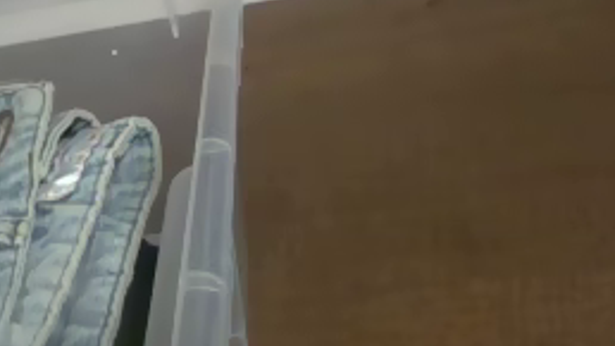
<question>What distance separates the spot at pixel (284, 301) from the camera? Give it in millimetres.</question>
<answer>It's 353 mm away.</answer>
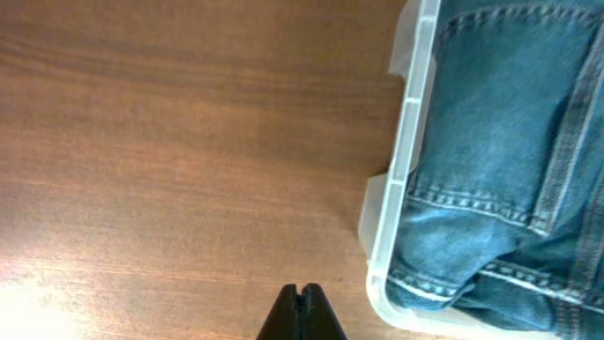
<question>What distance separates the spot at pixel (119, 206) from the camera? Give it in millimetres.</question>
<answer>It's 355 mm away.</answer>
